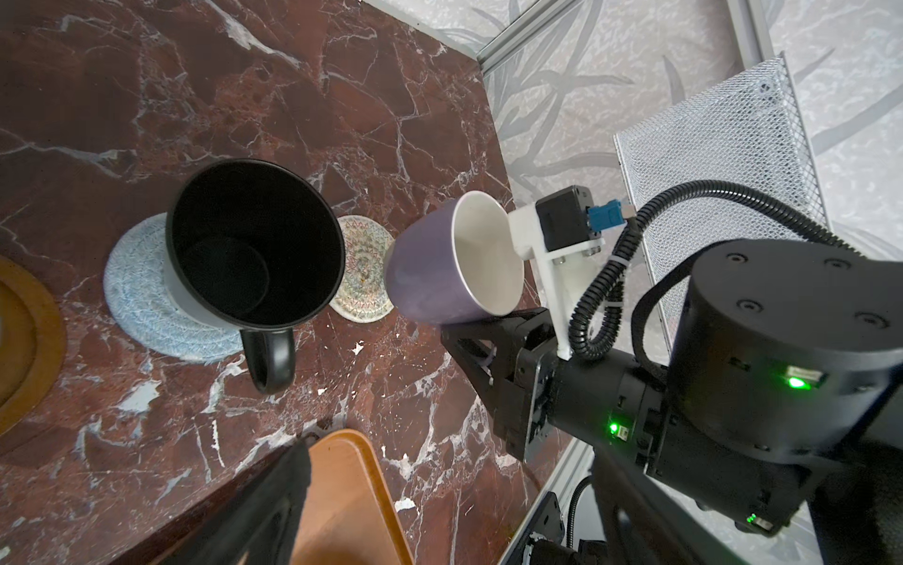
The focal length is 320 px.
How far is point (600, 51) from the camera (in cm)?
54.6
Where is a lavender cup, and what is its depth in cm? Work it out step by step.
Location: (453, 262)
Endpoints: (433, 212), (470, 321)
Size in pixels = √((470 - 433)² + (321 - 212)²) = 115 px
Actual size ≈ 7.8 cm
Distance from the camera = focal length × actual size / size in pixels = 320 × 7.8 / 115 = 21.7 cm
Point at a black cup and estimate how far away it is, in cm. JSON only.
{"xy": [255, 244], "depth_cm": 25.0}
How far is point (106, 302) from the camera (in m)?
0.200
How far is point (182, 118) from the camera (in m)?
0.246
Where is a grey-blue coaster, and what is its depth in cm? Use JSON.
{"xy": [148, 316], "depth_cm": 20.9}
